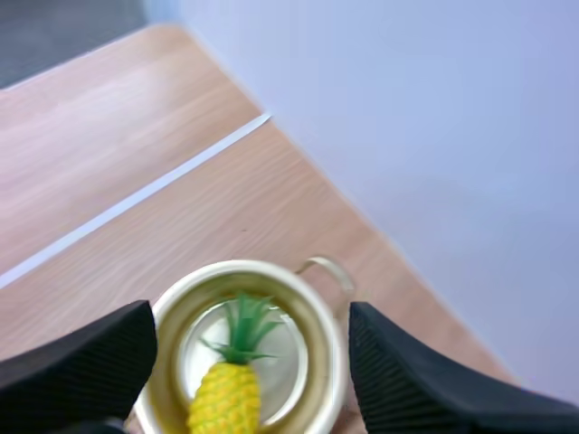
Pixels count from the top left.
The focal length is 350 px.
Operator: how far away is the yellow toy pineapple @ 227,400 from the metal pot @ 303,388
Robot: 59mm.
